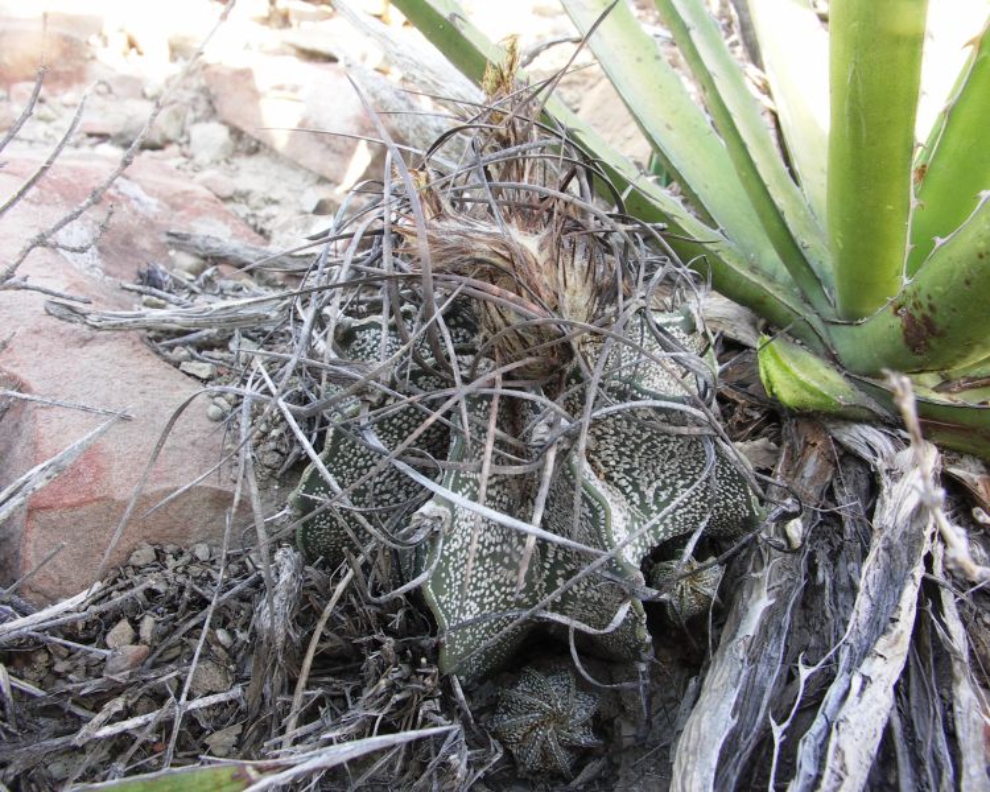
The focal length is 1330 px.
Prompt: To grasp the astrophytum capricorne cactus at x=515, y=397, what opening width is needed?
Response: I'd put it at 11.4 cm.

Prompt: From where this photo was taken, how far away is the astrophytum capricorne cactus at x=515, y=397?
Response: Around 40.1 cm.

Prompt: Between the green agave leaf at x=189, y=780 and the pink rock at x=296, y=111, which is further from where the shot was taken?
Response: It's the pink rock.

